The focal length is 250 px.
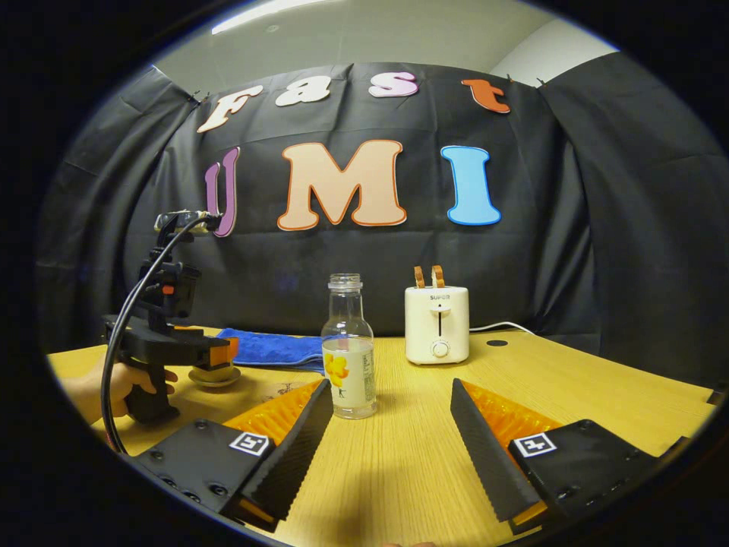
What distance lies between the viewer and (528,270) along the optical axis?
0.620 metres

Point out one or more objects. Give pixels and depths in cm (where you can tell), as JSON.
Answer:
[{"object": "toaster", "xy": [437, 324], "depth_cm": 43.2}, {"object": "water bottle", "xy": [348, 349]}]

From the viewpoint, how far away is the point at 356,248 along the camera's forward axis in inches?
27.45

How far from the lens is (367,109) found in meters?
0.714

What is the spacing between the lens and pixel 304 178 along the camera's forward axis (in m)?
0.698

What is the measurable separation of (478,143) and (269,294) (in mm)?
915

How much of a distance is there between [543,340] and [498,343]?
5.12 inches

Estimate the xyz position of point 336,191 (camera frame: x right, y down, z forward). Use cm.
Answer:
(-9.2, -28.1, 69.1)

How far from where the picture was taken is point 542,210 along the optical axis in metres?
0.609

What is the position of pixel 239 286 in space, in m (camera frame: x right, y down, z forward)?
(-0.430, 0.048, 0.750)

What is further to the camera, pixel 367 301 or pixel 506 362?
pixel 367 301

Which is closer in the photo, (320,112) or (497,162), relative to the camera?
(497,162)

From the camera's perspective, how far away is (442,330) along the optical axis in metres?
0.428

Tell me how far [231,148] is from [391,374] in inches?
39.74

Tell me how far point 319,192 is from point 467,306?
21.92 inches

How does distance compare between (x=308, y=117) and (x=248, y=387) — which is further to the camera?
(x=308, y=117)

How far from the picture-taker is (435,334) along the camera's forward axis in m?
0.431

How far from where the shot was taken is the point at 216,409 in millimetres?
244
